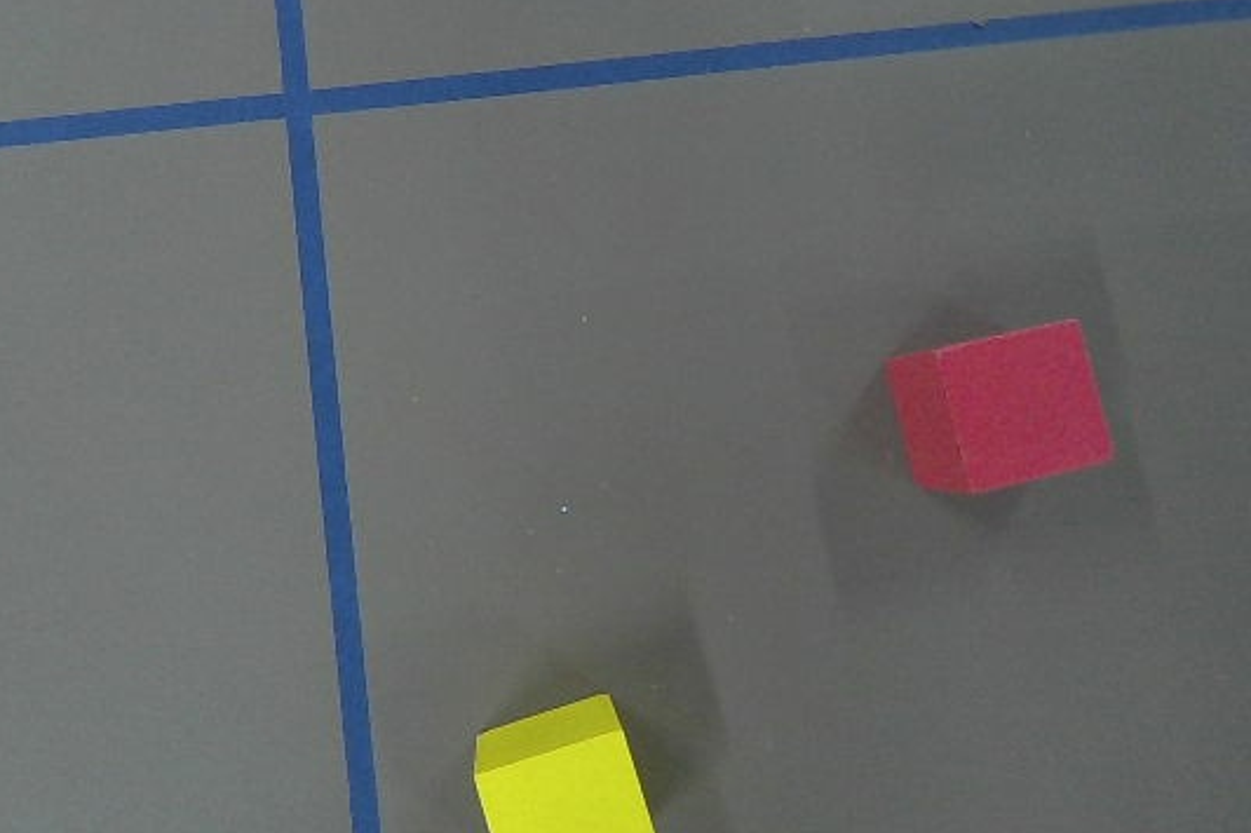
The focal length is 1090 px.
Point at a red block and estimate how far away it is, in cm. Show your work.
Position in the image: (998, 414)
Endpoints: (904, 432), (1096, 389)
Apparent size = sqrt((1096 - 904)^2 + (432 - 389)^2) = 197 px
Real size ≈ 6.6 cm
Distance = focal length * real size / apparent size = 1090 * 6.6 / 197 = 36.5 cm
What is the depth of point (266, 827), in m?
0.396
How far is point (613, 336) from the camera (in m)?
0.415
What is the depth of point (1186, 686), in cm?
40.4
